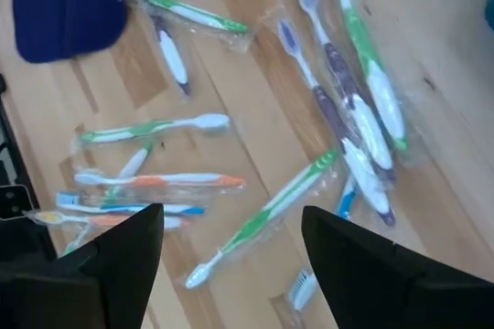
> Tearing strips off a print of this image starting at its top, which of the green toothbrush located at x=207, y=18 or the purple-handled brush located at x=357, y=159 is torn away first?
the green toothbrush
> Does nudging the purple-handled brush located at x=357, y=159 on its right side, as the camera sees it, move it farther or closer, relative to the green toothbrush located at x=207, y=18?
closer
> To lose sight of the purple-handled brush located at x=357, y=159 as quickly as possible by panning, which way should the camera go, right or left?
left
